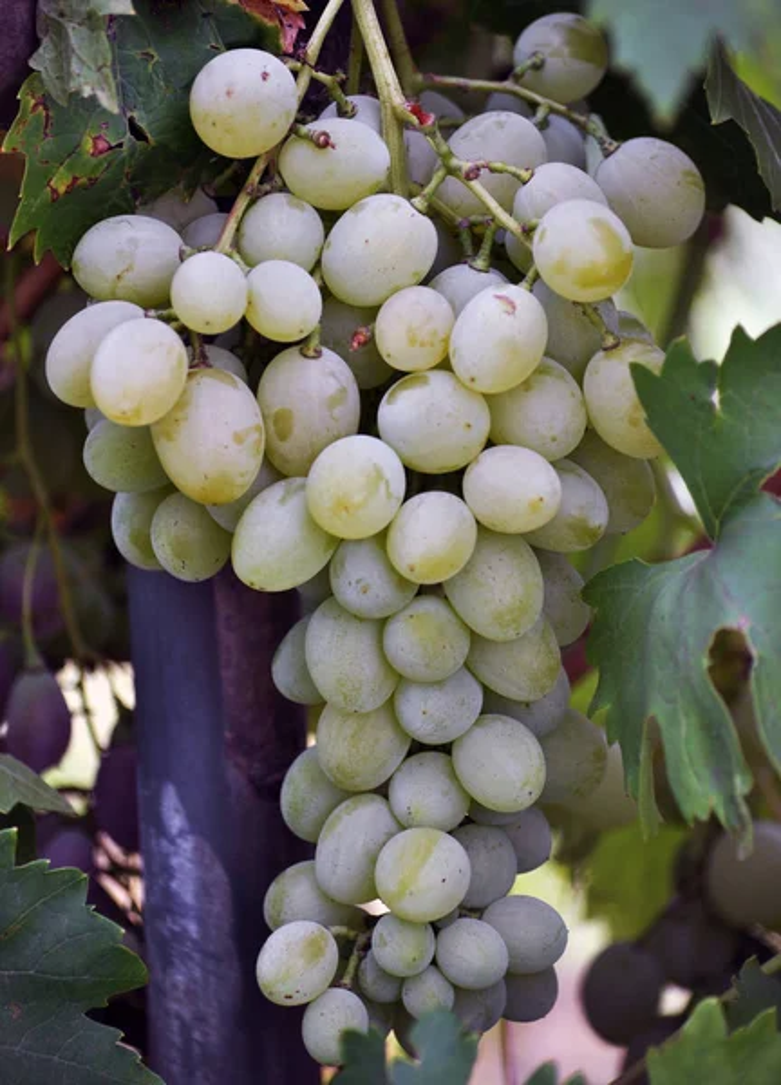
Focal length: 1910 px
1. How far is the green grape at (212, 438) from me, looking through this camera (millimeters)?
Approx. 340mm
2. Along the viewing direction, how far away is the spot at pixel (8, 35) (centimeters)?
Approx. 36.4cm
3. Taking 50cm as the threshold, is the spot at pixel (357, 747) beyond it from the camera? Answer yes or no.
No
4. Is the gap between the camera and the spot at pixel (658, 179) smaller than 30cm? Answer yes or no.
No
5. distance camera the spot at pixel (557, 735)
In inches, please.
Approx. 15.5in
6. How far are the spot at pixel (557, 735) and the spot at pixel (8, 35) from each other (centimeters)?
Approx. 17.6cm
